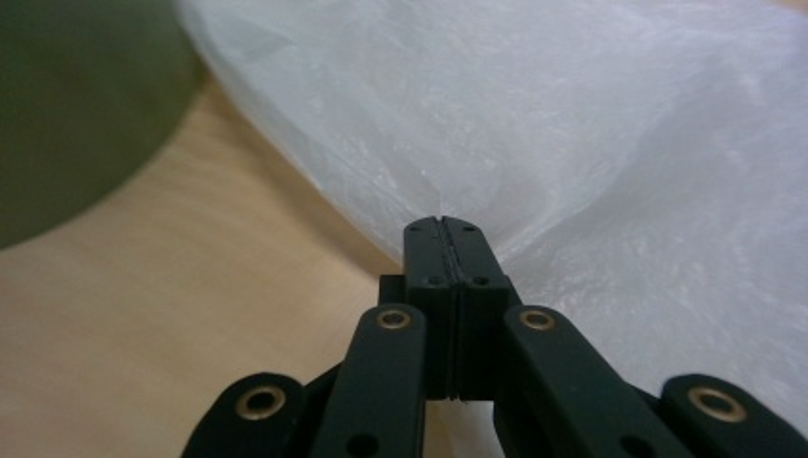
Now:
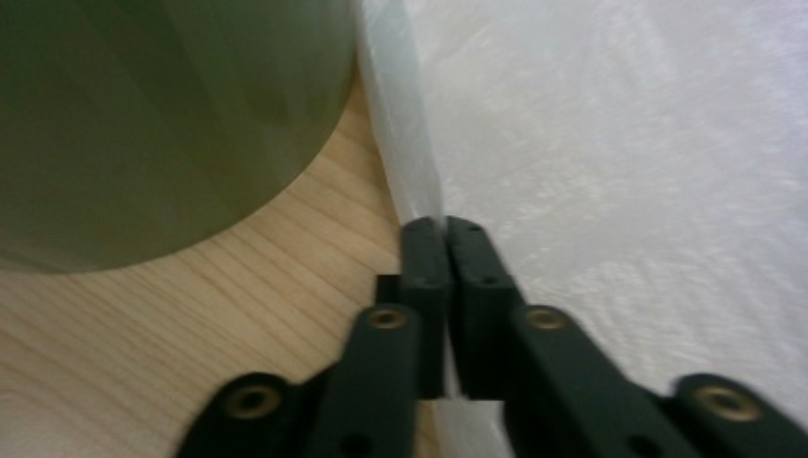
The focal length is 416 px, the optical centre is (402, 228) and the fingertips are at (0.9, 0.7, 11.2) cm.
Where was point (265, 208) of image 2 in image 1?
[126, 193]
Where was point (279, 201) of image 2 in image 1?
[139, 188]
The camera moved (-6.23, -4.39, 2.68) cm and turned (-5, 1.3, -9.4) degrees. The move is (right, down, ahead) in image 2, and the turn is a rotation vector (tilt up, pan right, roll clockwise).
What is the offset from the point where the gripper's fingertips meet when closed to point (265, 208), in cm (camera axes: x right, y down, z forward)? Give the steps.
In image 1: (126, 193)
Lens distortion: small
Without the rotation = (126, 193) rotated by (5, -1.3, 9.4) degrees = (120, 108)
Shift in x = 120 − 265 = -145 px
Pixels from centre = 120 − 402 = -282 px
Depth = (focal length × move right − pixels from centre × move ahead) ÷ shift = (416 × (-6.23) − (-282) × 2.68) ÷ (-145) = (-2591.68 − (-755.76)) ÷ (-145) = -1835.92 ÷ (-145) = 12.7 cm
Right of the camera = (x − centre x) × depth ÷ focal length = (265 − 402) × 12.7 ÷ 416 = -4.2 cm
Down from the camera = (y − centre y) × depth ÷ focal length = (208 − 228) × 12.7 ÷ 416 = -0.6 cm
From the fingertips = (right, down, depth) − fingertips = (-4.2, -0.6, 12.7) − (0.9, 0.7, 11.2) = (-5.1, -1.3, 1.5) cm
Between the fingers? no
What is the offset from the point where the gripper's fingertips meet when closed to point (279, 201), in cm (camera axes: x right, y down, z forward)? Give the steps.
In image 1: (139, 188)
Lens distortion: small
Without the rotation = (139, 188) rotated by (5, -1.3, 9.4) degrees = (134, 105)
Shift in x = 134 − 279 = -145 px
Pixels from centre = 134 − 402 = -268 px
Depth = (focal length × move right − pixels from centre × move ahead) ÷ shift = (416 × (-6.23) − (-268) × 2.68) ÷ (-145) = (-2591.68 − (-718.24)) ÷ (-145) = -1873.44 ÷ (-145) = 12.9 cm
Right of the camera = (x − centre x) × depth ÷ focal length = (279 − 402) × 12.9 ÷ 416 = -3.8 cm
Down from the camera = (y − centre y) × depth ÷ focal length = (201 − 228) × 12.9 ÷ 416 = -0.8 cm
From the fingertips = (right, down, depth) − fingertips = (-3.8, -0.8, 12.9) − (0.9, 0.7, 11.2) = (-4.7, -1.5, 1.7) cm
Between the fingers? no
